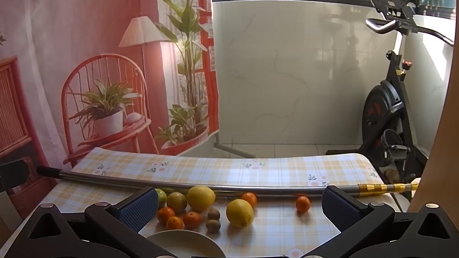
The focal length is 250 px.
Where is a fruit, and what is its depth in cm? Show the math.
Pixel: (201, 209)
Opposite edges: (188, 204), (213, 191)
Span in the image = √((213 - 188)² + (204 - 191)²) = 28 px
True span ≈ 6.2 cm
Distance = focal length × true span / span in the image = 250 × 6.2 / 28 = 55.4 cm
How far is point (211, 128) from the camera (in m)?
1.528
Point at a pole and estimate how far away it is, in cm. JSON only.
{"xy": [218, 186], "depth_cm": 58.7}
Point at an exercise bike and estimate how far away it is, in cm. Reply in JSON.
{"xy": [390, 109], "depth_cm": 109.8}
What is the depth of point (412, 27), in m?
0.942
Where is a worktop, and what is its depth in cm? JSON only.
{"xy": [279, 227], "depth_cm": 49.7}
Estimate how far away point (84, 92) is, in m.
0.825
